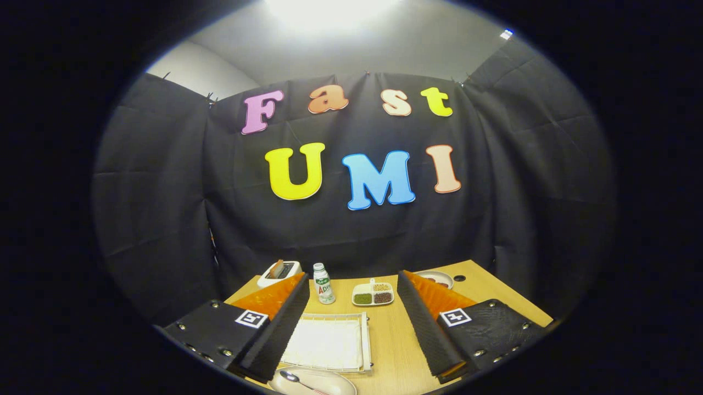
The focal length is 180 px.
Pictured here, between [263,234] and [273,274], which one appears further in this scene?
[263,234]

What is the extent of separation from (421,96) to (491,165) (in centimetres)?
66.8

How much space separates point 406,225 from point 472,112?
98.6cm

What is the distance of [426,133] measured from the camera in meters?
0.909

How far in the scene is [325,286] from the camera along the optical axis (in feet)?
1.746

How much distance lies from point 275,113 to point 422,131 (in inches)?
33.50

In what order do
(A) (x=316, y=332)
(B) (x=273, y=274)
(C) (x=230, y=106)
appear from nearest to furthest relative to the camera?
1. (A) (x=316, y=332)
2. (B) (x=273, y=274)
3. (C) (x=230, y=106)

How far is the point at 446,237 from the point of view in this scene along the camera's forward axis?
35.93 inches

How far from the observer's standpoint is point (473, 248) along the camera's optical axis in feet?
3.034

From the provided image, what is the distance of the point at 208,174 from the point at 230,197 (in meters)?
0.247

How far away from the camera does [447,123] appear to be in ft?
3.012

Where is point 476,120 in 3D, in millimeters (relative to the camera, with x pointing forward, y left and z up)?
(861, -793, 636)

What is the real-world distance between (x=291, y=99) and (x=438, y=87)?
0.996 meters

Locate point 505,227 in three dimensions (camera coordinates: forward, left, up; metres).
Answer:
(0.768, -0.866, -0.152)

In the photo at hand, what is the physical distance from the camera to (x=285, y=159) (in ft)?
2.734

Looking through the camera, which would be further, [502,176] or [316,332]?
[502,176]

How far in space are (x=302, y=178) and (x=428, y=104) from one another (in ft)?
3.053

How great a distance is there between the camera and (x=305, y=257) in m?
0.853

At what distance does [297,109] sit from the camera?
2.743 ft

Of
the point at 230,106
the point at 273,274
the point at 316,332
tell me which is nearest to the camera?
the point at 316,332

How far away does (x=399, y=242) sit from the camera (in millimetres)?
894

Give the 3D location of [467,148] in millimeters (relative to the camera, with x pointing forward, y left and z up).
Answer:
(905, -682, 392)

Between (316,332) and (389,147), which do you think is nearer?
(316,332)
